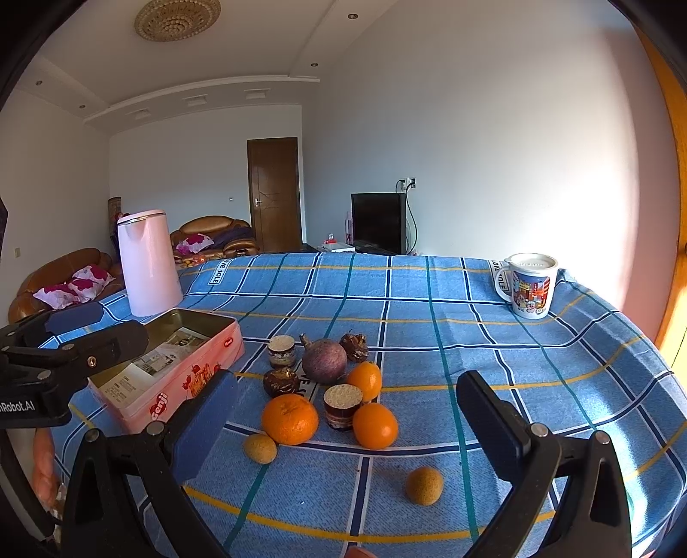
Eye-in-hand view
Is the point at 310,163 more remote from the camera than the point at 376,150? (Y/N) Y
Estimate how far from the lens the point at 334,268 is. ~53.4 centimeters
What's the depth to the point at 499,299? ~44.3 centimeters
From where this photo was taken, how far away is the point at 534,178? ~87.7 centimeters
